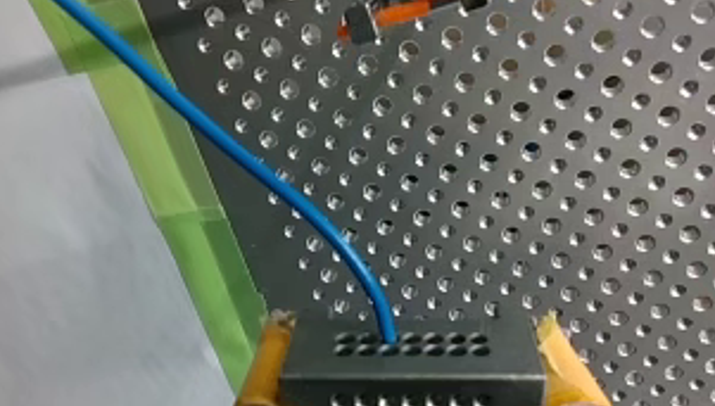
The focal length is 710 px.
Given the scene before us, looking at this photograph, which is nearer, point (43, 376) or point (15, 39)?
point (15, 39)

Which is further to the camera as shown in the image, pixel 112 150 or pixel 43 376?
pixel 43 376

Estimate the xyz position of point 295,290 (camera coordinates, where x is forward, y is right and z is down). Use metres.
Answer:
(0.392, -0.034, 0.048)

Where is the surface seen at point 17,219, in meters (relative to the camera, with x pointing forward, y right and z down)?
(0.418, -0.192, 0.010)

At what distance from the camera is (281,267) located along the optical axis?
38.7 cm

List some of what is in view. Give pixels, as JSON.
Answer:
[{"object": "metal connector block", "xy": [414, 390]}, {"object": "blue cable", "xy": [212, 129]}]

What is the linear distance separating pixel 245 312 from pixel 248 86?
0.13 metres

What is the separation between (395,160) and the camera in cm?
34.5

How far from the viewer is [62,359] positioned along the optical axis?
0.47 metres

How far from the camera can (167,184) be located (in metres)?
0.38

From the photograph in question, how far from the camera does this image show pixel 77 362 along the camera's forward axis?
46.8 centimetres

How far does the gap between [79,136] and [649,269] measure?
0.969 feet

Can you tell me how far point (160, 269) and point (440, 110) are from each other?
187mm

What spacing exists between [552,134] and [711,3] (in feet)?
0.27

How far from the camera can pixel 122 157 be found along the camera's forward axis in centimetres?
37.9

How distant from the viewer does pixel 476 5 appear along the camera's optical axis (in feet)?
0.49

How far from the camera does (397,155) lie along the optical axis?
0.34 metres
